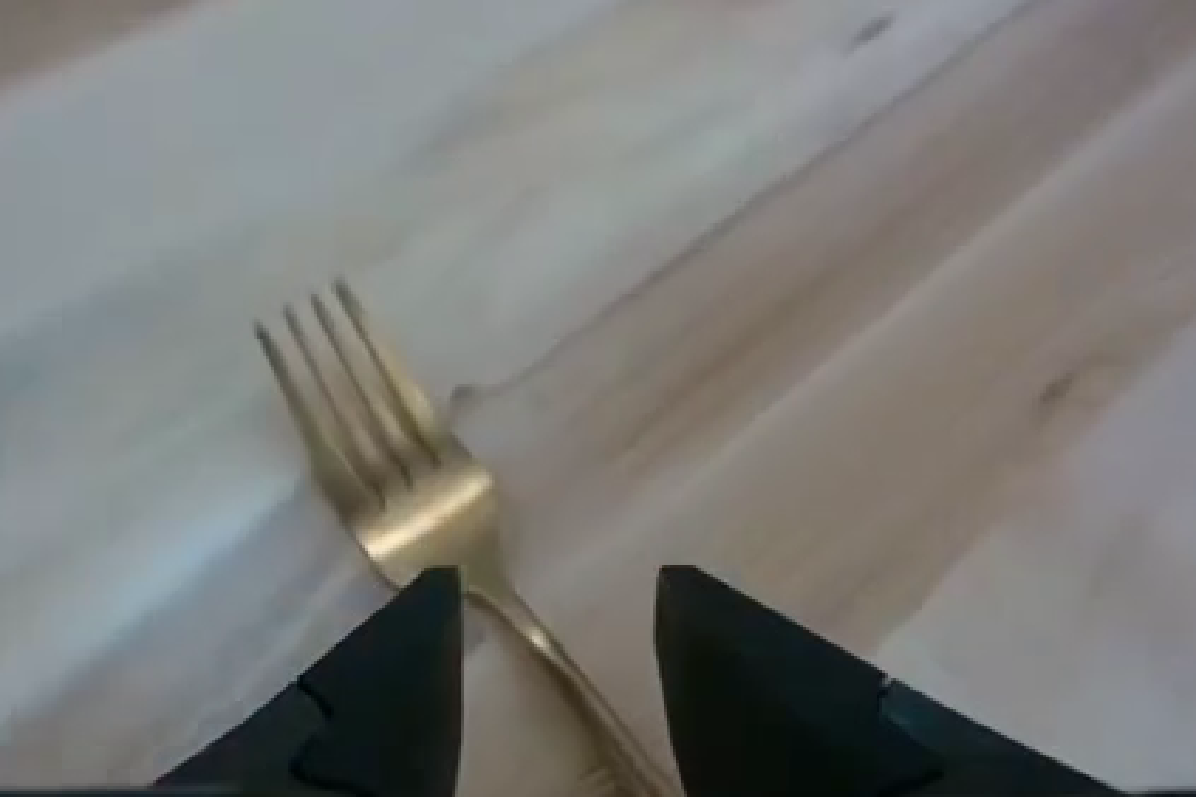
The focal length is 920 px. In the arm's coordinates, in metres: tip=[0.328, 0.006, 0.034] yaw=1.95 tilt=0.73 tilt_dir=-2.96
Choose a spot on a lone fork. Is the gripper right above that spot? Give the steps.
Lone fork: pixel (417, 510)
Spot straight below the gripper: (497, 658)
Error right in the image ≈ -0.013 m
Error up in the image ≈ 0.024 m
Image right, in the arm's axes = (cos(yaw), sin(yaw)) = (cos(1.95), sin(1.95)) = (-0.370, 0.929)
Image up, in the arm's axes = (-sin(yaw), cos(yaw)) = (-0.929, -0.370)
Move = error right · image right + error up · image up = -0.013 · (-0.370, 0.929) + 0.024 · (-0.929, -0.370) = (-0.017, -0.021) m
Goal = tip + move = (0.328, 0.006) + (-0.017, -0.021) = (0.311, -0.015) m
Length of the move = √((-0.017)² + (-0.021)²) = 0.027 m
Lined up (within 0.02 m)? 0.027 ≥ 0.02, so no
